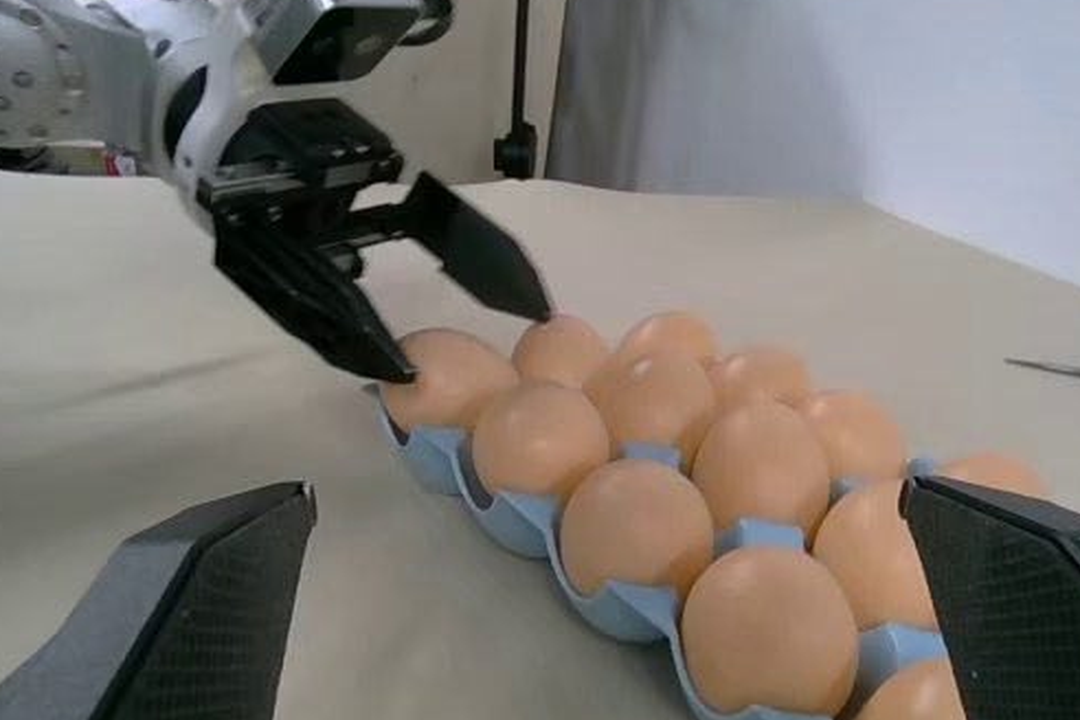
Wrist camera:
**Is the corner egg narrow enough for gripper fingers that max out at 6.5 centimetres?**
yes

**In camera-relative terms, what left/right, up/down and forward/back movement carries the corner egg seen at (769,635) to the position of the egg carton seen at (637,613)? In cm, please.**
left: 2.6 centimetres, up: 0.0 centimetres, forward: 2.5 centimetres

